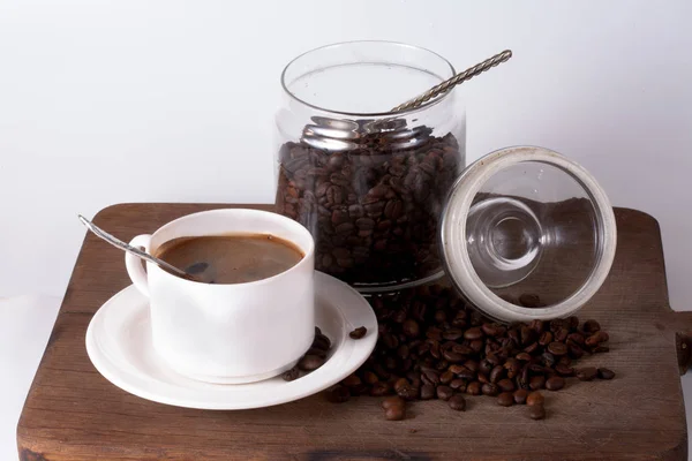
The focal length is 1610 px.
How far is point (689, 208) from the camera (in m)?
1.13
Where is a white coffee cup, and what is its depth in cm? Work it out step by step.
Position in the image: (228, 310)
Endpoints: (129, 276), (314, 329)
Size in pixels = sqrt((314 - 129)**2 + (329 - 276)**2) = 192 px
Real size ~ 9.8 cm
Depth = focal length * real size / size in pixels = 1610 * 9.8 / 192 = 82.2 cm
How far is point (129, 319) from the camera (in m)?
0.88
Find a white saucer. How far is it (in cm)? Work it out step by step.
Position in the image: (170, 387)
Endpoints: (91, 360), (375, 341)
Size in pixels = sqrt((375 - 91)**2 + (360 - 341)**2) = 285 px
Real size ~ 14.8 cm
Depth = focal length * real size / size in pixels = 1610 * 14.8 / 285 = 83.6 cm
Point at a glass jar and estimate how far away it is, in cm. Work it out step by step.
Position in the image: (368, 159)
Endpoints: (359, 42), (382, 288)
Size in pixels = sqrt((382 - 359)**2 + (288 - 42)**2) = 247 px
Real size ~ 14.0 cm
Depth = focal length * real size / size in pixels = 1610 * 14.0 / 247 = 91.3 cm
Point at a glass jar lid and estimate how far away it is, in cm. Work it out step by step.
Position in the image: (527, 234)
Endpoints: (458, 179), (594, 292)
Size in pixels = sqrt((594 - 458)**2 + (292 - 179)**2) = 177 px
Real size ~ 10.0 cm
Depth = focal length * real size / size in pixels = 1610 * 10.0 / 177 = 91.0 cm
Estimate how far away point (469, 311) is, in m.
0.91
